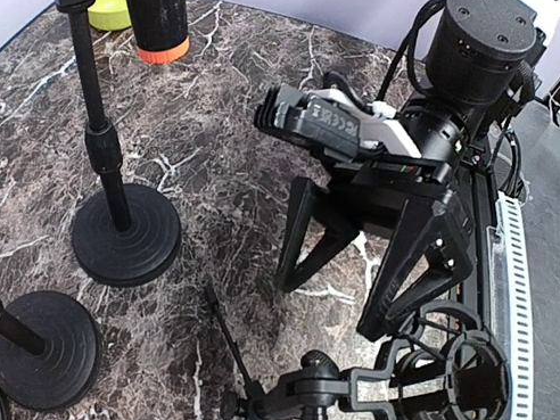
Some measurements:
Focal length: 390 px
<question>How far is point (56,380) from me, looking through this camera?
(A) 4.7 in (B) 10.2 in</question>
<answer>(B)</answer>
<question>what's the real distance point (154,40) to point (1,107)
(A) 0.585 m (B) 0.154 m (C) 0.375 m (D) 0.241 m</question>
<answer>(C)</answer>
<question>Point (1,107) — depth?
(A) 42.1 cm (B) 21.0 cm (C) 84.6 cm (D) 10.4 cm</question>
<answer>(A)</answer>
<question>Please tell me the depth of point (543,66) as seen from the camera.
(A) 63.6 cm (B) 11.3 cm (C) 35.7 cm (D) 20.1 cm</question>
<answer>(A)</answer>
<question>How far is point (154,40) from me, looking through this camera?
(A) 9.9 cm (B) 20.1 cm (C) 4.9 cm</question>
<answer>(B)</answer>
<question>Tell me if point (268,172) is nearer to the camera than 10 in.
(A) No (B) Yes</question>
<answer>(A)</answer>
